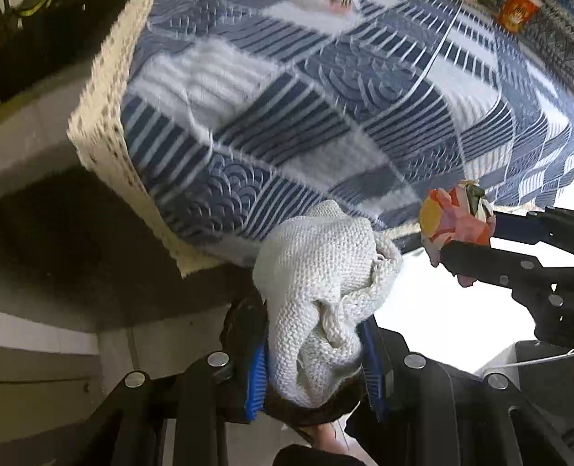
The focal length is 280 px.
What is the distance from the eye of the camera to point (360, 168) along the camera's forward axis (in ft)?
0.819

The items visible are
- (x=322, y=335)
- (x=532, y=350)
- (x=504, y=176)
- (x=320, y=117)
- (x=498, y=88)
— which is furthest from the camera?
(x=532, y=350)

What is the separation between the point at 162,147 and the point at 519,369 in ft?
5.072

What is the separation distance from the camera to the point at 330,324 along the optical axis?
0.278ft

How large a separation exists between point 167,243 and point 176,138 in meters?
0.204

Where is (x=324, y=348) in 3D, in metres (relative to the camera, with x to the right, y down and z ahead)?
(0.011, 0.037, 0.084)

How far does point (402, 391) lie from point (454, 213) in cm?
10.8

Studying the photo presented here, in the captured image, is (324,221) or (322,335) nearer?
(322,335)

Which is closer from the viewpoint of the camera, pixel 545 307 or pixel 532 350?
pixel 545 307

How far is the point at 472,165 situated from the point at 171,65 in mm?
319

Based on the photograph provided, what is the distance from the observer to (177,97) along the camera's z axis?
136mm

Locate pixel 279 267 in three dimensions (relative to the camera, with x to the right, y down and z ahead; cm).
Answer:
(-0.3, 1.2, 10.0)

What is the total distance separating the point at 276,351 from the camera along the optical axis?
3.43 inches

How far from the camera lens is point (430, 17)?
255 mm

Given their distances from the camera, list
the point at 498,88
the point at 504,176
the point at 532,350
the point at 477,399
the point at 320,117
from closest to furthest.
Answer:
the point at 477,399 < the point at 320,117 < the point at 498,88 < the point at 504,176 < the point at 532,350

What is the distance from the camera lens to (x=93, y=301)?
0.835 metres

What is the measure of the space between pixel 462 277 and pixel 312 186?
0.557 ft

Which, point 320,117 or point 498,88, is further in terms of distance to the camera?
point 498,88

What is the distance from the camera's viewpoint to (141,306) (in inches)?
33.99

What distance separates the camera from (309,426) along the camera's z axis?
35.0 cm

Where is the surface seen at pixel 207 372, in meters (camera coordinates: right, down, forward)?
(-0.024, 0.040, 0.072)

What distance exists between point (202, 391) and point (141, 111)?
0.465 ft

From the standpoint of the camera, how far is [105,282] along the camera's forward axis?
87.0cm
